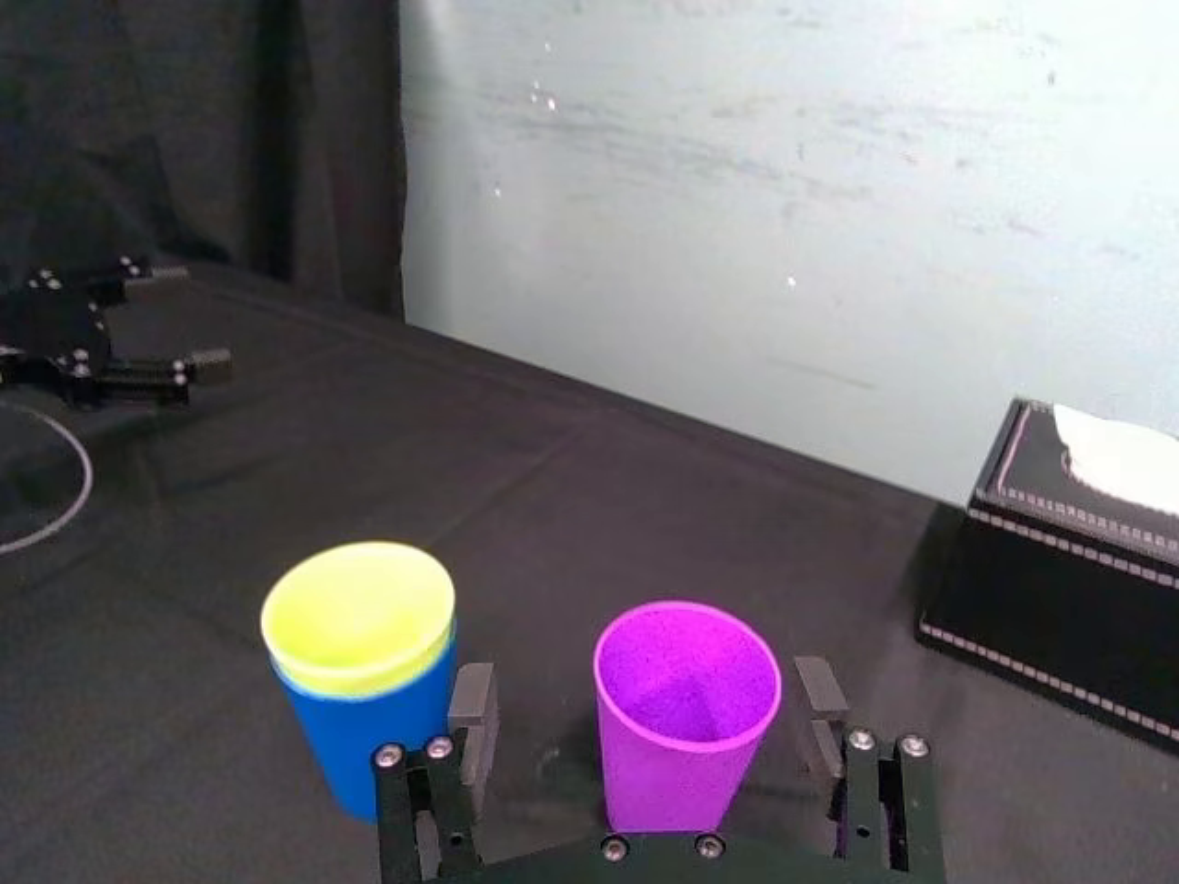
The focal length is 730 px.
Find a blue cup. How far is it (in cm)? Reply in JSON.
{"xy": [352, 739], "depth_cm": 24.1}
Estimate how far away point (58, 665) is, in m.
0.335
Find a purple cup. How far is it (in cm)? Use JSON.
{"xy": [682, 708], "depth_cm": 29.1}
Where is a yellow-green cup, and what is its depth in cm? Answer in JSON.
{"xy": [360, 614], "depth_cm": 28.1}
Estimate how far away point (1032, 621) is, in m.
0.335
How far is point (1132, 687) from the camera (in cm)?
32.1
